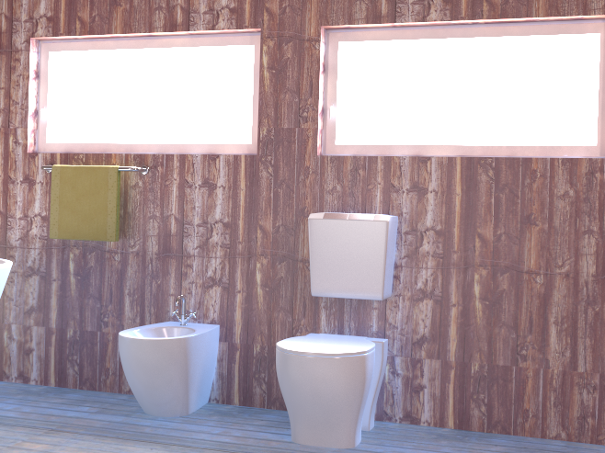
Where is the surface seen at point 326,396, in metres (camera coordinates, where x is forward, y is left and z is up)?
(3.06, -0.09, -0.64)

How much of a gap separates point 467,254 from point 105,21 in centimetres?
209

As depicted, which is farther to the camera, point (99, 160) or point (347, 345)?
point (99, 160)

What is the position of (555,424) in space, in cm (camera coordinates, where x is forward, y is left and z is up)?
(333, -105, -82)

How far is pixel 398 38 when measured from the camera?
3602 mm

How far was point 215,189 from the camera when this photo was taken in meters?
3.84

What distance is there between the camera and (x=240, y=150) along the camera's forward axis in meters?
3.86

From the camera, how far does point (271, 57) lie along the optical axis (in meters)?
3.74

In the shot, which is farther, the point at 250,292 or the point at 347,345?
the point at 250,292

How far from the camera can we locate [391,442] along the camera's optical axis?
325cm

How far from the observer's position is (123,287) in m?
4.01

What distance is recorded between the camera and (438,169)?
3.49m

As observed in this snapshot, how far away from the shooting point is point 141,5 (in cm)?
396

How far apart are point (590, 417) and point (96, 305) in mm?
2352

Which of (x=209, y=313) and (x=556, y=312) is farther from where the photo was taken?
(x=209, y=313)

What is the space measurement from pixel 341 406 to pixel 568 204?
1.24 m

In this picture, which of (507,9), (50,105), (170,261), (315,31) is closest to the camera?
(507,9)

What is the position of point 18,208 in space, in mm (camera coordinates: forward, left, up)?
(4201, 1438, 94)

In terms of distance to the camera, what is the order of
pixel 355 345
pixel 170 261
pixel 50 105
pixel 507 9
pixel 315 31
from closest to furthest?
pixel 355 345, pixel 507 9, pixel 315 31, pixel 170 261, pixel 50 105

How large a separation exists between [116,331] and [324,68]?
5.31 ft

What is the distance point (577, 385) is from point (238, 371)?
1.51 meters

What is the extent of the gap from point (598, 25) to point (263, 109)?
1.50 meters

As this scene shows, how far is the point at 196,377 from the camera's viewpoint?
3.58 metres
